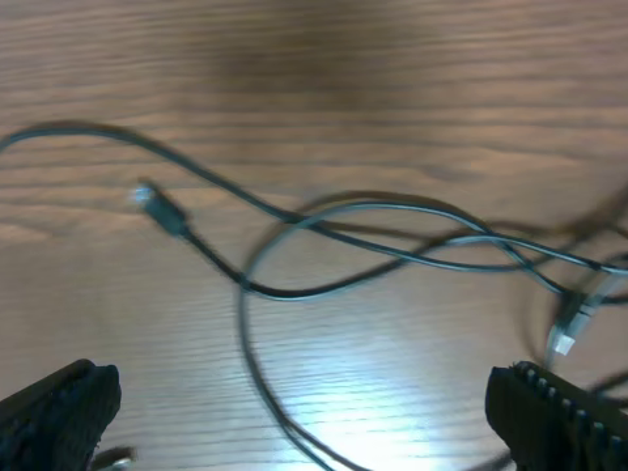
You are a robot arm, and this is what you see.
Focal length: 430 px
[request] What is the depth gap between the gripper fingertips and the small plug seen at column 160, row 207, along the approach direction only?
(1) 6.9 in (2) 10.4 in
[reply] 1
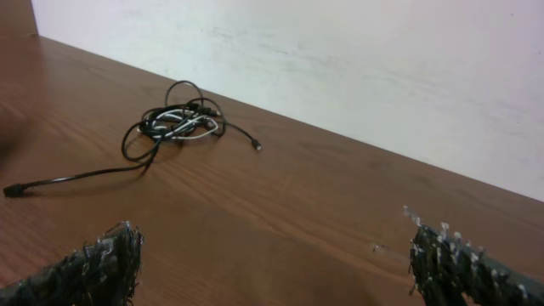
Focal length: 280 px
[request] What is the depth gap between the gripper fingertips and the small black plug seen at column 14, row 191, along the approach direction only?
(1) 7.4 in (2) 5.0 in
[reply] 1
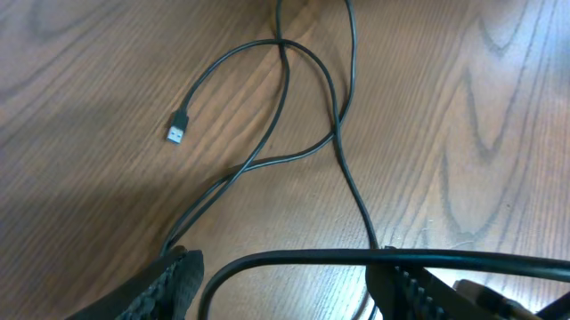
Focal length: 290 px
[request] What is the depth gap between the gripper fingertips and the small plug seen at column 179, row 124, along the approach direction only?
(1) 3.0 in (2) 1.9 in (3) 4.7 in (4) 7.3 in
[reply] 4
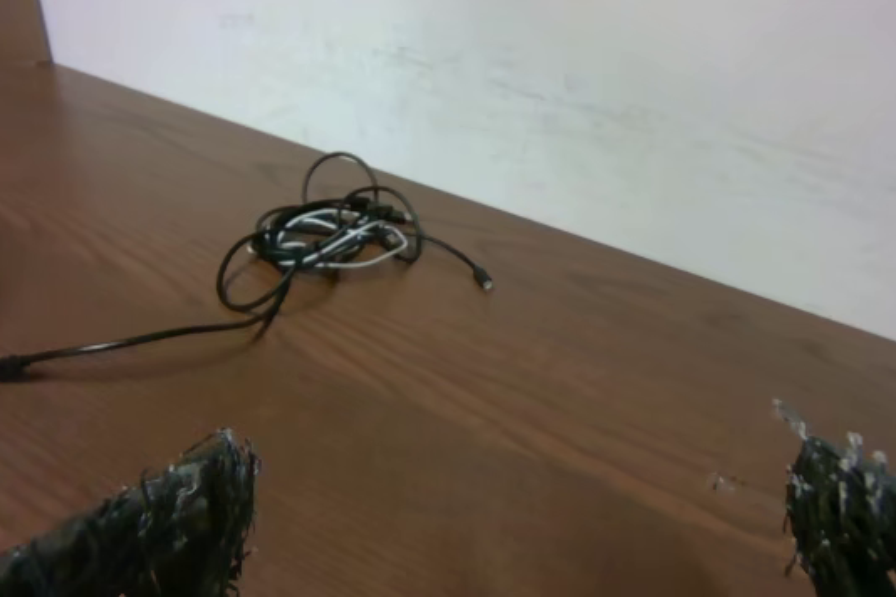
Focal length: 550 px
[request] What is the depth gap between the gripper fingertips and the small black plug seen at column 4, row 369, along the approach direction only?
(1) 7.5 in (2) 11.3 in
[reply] 1
